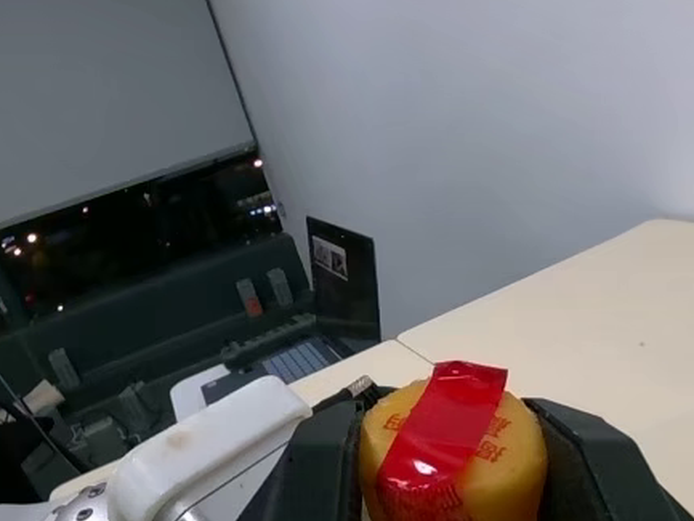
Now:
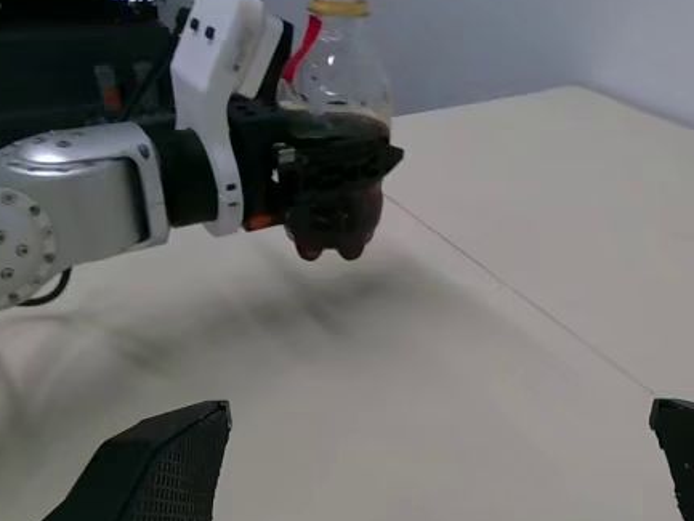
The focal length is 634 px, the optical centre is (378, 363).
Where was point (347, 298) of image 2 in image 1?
hidden
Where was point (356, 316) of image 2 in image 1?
hidden
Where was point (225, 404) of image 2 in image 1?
on the gripper
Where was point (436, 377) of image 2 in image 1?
out of view
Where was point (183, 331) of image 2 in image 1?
out of view
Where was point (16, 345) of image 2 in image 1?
out of view
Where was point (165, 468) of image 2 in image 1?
on the gripper
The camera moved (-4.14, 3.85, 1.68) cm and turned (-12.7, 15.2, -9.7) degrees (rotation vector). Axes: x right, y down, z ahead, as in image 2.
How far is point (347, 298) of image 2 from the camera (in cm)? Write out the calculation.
In image 1: hidden, so can't triangulate
Estimated depth: about 43.4 cm
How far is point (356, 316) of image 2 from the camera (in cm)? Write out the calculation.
In image 1: hidden, so can't triangulate
Estimated depth: about 41.7 cm
